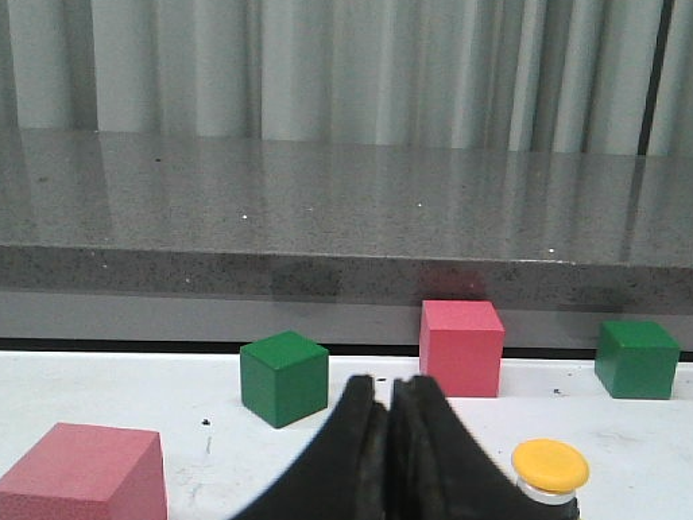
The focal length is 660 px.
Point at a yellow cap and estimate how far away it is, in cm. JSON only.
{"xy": [552, 465], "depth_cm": 32.7}
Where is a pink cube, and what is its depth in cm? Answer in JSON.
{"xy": [78, 505], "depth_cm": 31.2}
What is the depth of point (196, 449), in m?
0.449
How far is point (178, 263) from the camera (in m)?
0.554
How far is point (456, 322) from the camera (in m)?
0.520
